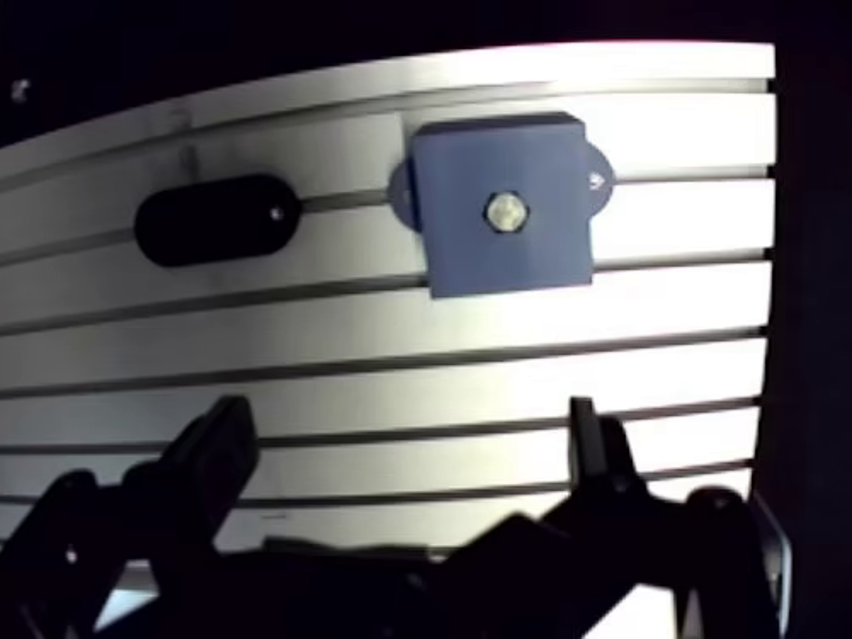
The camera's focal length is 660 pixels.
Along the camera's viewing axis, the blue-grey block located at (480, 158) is 27 centimeters out.
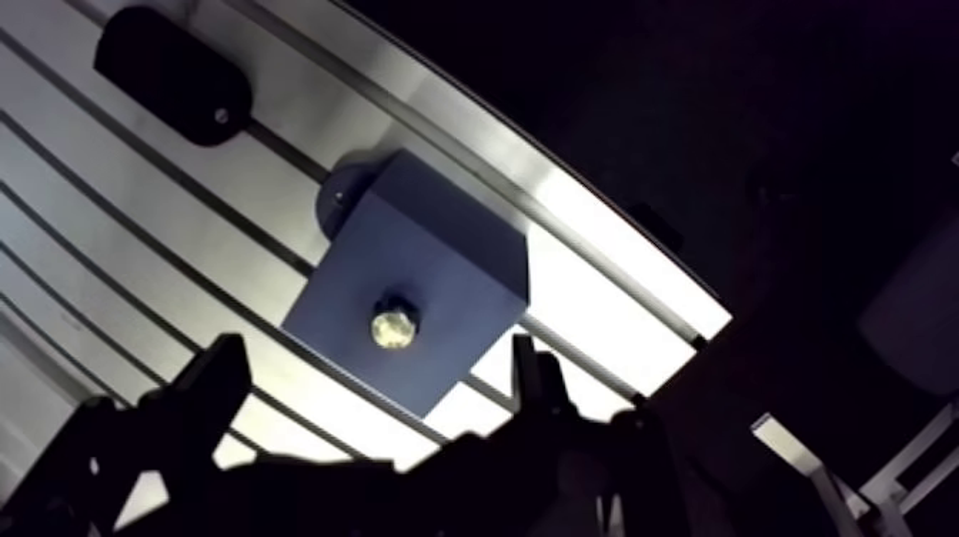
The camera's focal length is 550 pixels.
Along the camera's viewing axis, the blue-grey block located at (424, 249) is 20 centimeters out.
